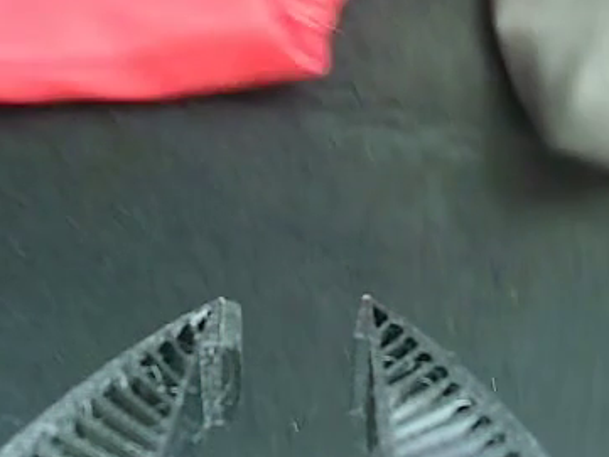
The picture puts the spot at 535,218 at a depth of 0.318 m.
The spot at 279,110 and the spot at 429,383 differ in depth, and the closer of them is the spot at 429,383.
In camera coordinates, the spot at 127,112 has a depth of 0.298 m.
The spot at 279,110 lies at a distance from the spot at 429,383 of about 0.211 m.
